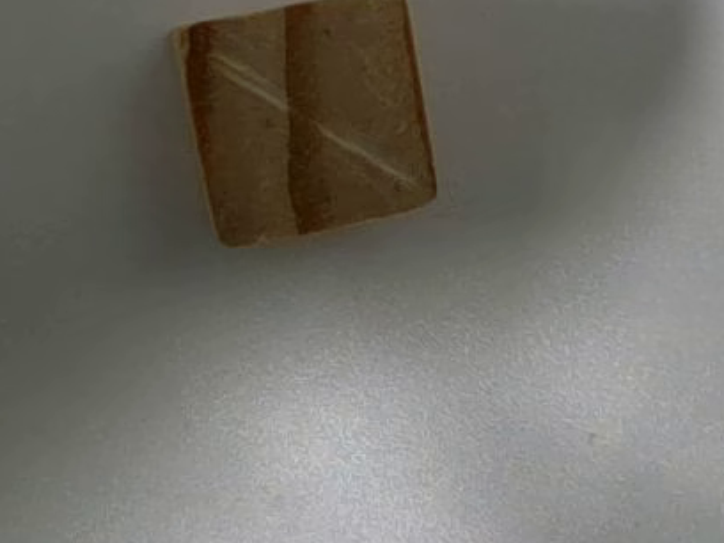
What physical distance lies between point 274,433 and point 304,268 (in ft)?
0.08

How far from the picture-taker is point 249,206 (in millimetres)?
138

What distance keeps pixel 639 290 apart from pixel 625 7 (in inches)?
1.63

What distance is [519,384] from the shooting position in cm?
17.3

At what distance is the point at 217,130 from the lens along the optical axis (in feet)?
0.45

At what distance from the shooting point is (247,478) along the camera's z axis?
0.17m

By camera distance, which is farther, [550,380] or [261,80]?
[550,380]

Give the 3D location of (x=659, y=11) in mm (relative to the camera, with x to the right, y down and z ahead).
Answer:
(42, -37, 167)

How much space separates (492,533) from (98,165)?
80 mm

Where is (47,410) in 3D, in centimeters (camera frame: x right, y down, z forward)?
(-4.3, 1.9, 15.6)

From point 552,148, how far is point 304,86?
46 millimetres

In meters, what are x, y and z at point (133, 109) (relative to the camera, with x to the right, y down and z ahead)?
(-0.030, -0.022, 0.151)

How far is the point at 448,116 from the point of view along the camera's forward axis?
0.527 ft

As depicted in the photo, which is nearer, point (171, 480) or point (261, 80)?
point (261, 80)

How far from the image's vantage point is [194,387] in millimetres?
161

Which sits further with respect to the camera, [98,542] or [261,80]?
[98,542]

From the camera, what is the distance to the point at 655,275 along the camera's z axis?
0.17m

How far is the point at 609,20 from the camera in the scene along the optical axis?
165 mm

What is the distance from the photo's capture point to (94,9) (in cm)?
14.7

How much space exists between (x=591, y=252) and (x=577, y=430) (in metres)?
0.03

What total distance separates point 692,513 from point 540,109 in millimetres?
68
